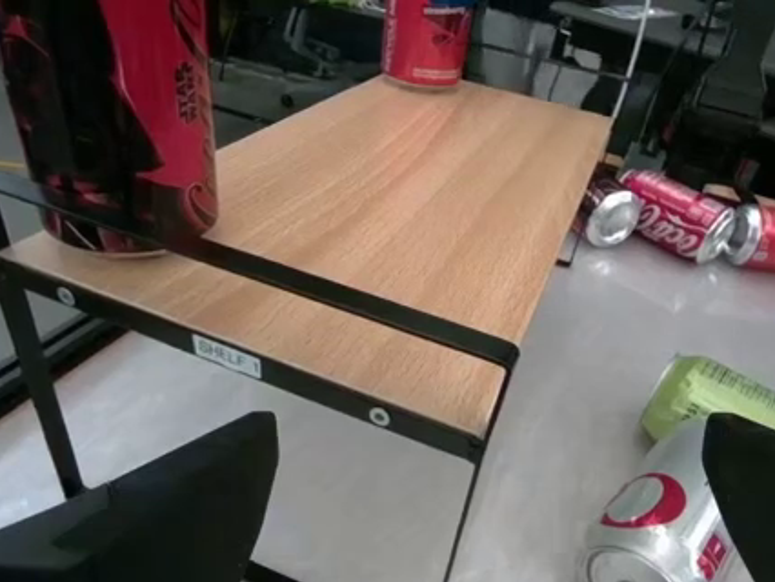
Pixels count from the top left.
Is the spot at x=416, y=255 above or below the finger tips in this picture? above
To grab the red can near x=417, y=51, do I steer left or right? left
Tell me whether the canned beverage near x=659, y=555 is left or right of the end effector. right
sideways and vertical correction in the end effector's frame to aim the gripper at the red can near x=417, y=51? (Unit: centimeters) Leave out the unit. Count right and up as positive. (-2.3, 10.5)
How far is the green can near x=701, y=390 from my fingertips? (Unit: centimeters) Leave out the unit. 29.8
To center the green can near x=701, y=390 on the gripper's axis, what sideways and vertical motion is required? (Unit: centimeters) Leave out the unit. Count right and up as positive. (15.5, -10.1)
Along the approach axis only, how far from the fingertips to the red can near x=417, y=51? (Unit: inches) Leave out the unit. 15.8
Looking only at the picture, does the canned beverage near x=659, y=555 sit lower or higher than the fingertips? lower
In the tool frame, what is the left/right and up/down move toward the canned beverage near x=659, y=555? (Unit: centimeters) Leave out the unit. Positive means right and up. (9.1, -12.8)
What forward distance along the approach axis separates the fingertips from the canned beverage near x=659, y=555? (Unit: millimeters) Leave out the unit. 116
